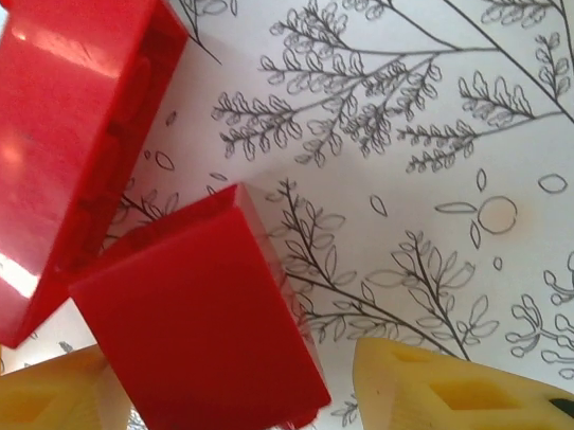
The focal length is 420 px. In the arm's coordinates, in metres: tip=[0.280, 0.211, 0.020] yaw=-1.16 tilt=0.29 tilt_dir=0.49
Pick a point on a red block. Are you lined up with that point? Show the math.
Red block: at (198, 319)
Going straight down, the gripper lands at: (244, 359)
Error right in the picture ≈ -0.007 m
Error up in the picture ≈ 0.019 m
Picture right, in the arm's axes = (cos(yaw), sin(yaw)) = (cos(-1.16), sin(-1.16)) = (0.399, -0.917)
Picture up, in the arm's axes = (-sin(yaw), cos(yaw)) = (0.917, 0.399)
Move = error right × picture right + error up × picture up = -0.007 × (0.399, -0.917) + 0.019 × (0.917, 0.399) = (0.015, 0.014) m
New position = tip + move = (0.280, 0.211) + (0.015, 0.014) = (0.295, 0.225) m
Distance to move = √(0.015² + 0.014²) = 0.021 m
Lined up (within 0.02 m)? 0.021 ≥ 0.02, so no
